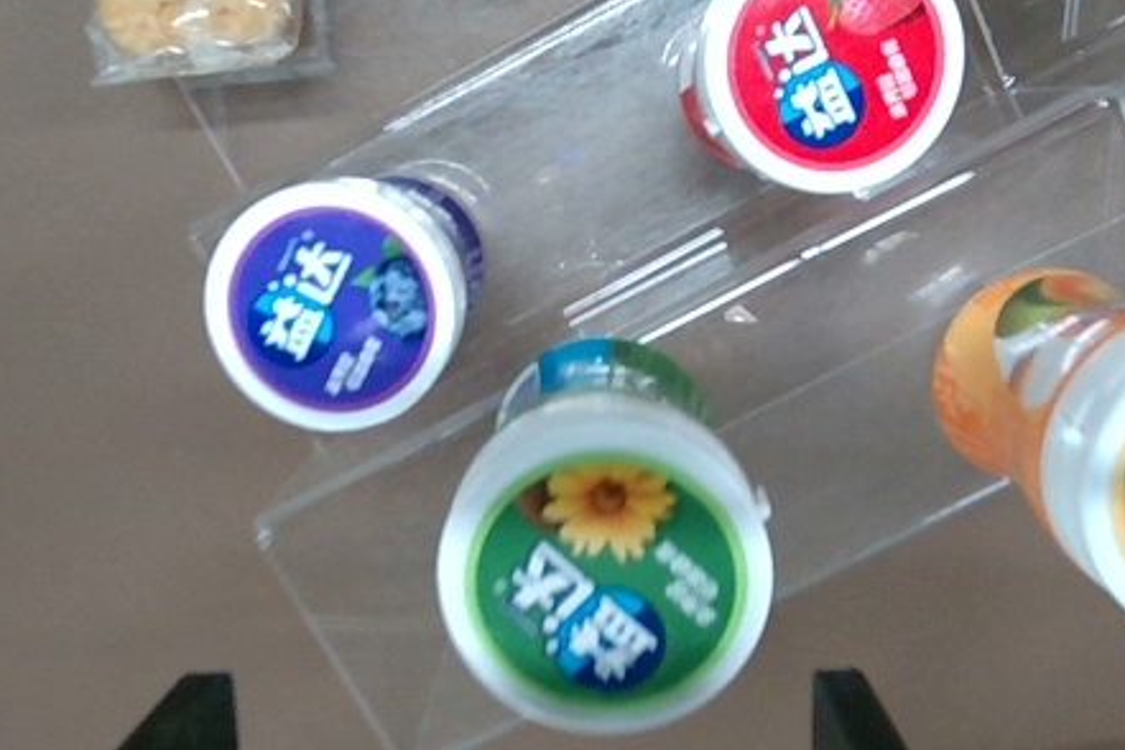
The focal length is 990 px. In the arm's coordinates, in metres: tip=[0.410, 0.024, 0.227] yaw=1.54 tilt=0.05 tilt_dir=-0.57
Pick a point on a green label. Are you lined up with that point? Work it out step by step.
Green label: at (610, 585)
Spot straight below the gripper: (537, 662)
Error right in the picture ≈ 0.012 m
Error up in the picture ≈ 0.013 m
Picture right, in the arm's axes = (cos(yaw), sin(yaw)) = (cos(1.54), sin(1.54)) = (0.031, 1.000)
Picture up, in the arm's axes = (-sin(yaw), cos(yaw)) = (-1.000, 0.031)
Move = error right × picture right + error up × picture up = 0.012 × (0.031, 1.000) + 0.013 × (-1.000, 0.031) = (-0.013, 0.012) m
Target = tip + move = (0.410, 0.024) + (-0.013, 0.012) = (0.397, 0.036) m
Distance to move = √((-0.013)² + 0.012²) = 0.018 m
Lined up (within 0.02 m)? 0.018 < 0.02, so yes
